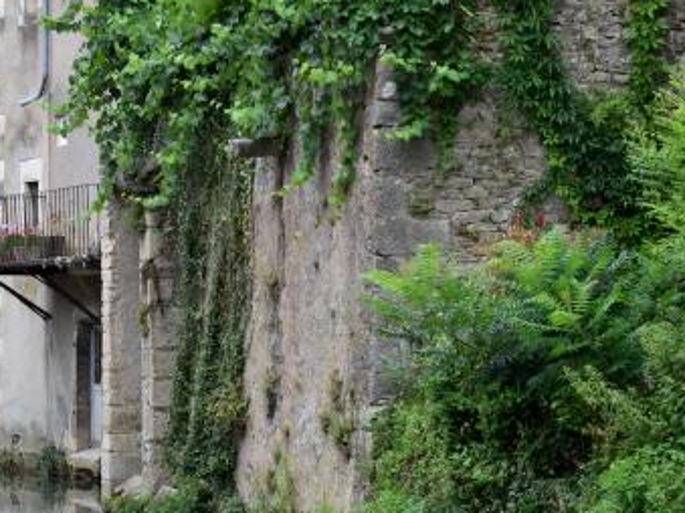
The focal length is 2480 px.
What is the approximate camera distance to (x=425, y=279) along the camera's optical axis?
1594 cm

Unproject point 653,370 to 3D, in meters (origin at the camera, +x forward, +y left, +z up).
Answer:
(14.22, -1.79, -0.66)

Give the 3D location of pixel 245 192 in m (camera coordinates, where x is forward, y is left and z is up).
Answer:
(21.02, 0.82, 0.54)

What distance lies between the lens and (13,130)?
31509 millimetres

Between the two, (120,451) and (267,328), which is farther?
(120,451)

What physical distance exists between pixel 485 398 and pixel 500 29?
3.54 metres

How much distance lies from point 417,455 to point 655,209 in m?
2.40

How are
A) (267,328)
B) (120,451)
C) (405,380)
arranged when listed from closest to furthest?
1. (405,380)
2. (267,328)
3. (120,451)

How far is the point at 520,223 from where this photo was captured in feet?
59.4

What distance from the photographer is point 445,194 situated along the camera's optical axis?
1800 cm

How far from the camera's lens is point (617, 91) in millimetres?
18477

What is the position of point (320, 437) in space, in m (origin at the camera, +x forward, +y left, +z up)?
(18.88, 0.17, -1.38)

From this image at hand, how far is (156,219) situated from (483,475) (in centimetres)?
837

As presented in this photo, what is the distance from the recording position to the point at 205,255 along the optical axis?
873 inches

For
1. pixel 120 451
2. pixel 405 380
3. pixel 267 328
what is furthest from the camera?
pixel 120 451

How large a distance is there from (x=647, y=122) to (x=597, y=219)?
2.68 feet

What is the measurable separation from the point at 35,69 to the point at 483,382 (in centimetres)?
1603

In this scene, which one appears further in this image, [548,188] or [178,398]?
[178,398]

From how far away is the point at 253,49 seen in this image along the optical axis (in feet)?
62.8

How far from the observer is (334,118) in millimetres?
18401

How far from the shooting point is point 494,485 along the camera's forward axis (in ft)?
51.5

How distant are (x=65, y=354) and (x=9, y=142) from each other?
10.9ft
